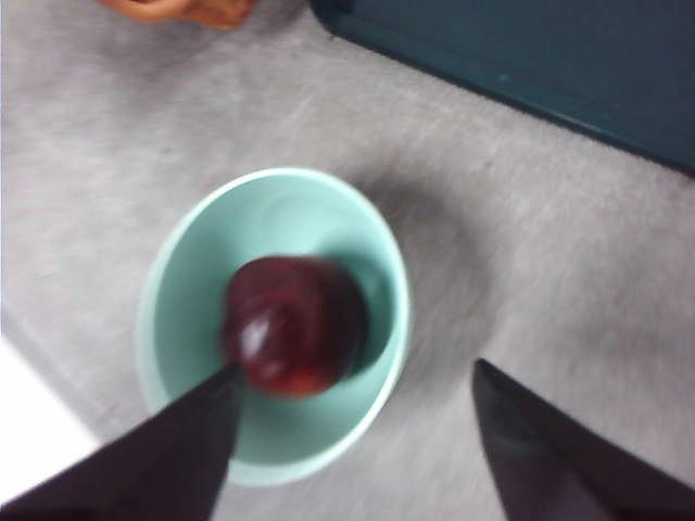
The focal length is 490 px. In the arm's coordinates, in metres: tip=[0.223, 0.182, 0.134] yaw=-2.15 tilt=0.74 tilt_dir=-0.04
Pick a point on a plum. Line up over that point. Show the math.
Plum: at (295, 317)
Spot straight below the gripper: (457, 380)
Error right in the picture ≈ -0.050 m
Error up in the picture ≈ 0.023 m
Picture right, in the arm's axes = (cos(yaw), sin(yaw)) = (cos(-2.15), sin(-2.15)) = (-0.547, -0.837)
Picture up, in the arm's axes = (-sin(yaw), cos(yaw)) = (0.837, -0.547)
Move = error right × picture right + error up × picture up = -0.050 × (-0.547, -0.837) + 0.023 × (0.837, -0.547) = (0.047, 0.029) m
Goal = tip + move = (0.223, 0.182) + (0.047, 0.029) = (0.270, 0.211) m
Length of the move = √(0.047² + 0.029²) = 0.055 m
Lined up before the move (within 0.02 m)? 0.055 ≥ 0.02, so no
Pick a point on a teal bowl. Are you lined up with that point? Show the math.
Teal bowl: at (276, 211)
Spot straight below the gripper: (457, 380)
Error right in the picture ≈ -0.067 m
Error up in the picture ≈ 0.072 m
Picture right, in the arm's axes = (cos(yaw), sin(yaw)) = (cos(-2.15), sin(-2.15)) = (-0.547, -0.837)
Picture up, in the arm's axes = (-sin(yaw), cos(yaw)) = (0.837, -0.547)
Move = error right × picture right + error up × picture up = -0.067 × (-0.547, -0.837) + 0.072 × (0.837, -0.547) = (0.097, 0.017) m
Goal = tip + move = (0.223, 0.182) + (0.097, 0.017) = (0.320, 0.199) m
Length of the move = √(0.097² + 0.017²) = 0.098 m
Lined up (within 0.02 m)? 0.098 ≥ 0.02, so no
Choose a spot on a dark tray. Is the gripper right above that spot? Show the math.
Dark tray: at (602, 67)
Spot straight below the gripper: (457, 380)
Error right in the picture ≈ 0.069 m
Error up in the picture ≈ 0.132 m
Picture right, in the arm's axes = (cos(yaw), sin(yaw)) = (cos(-2.15), sin(-2.15)) = (-0.547, -0.837)
Picture up, in the arm's axes = (-sin(yaw), cos(yaw)) = (0.837, -0.547)
Move = error right × picture right + error up × picture up = 0.069 × (-0.547, -0.837) + 0.132 × (0.837, -0.547) = (0.073, -0.130) m
Goal = tip + move = (0.223, 0.182) + (0.073, -0.130) = (0.296, 0.052) m
Length of the move = √(0.073² + (-0.130)²) = 0.149 m
Lined up (within 0.02 m)? 0.149 ≥ 0.02, so no
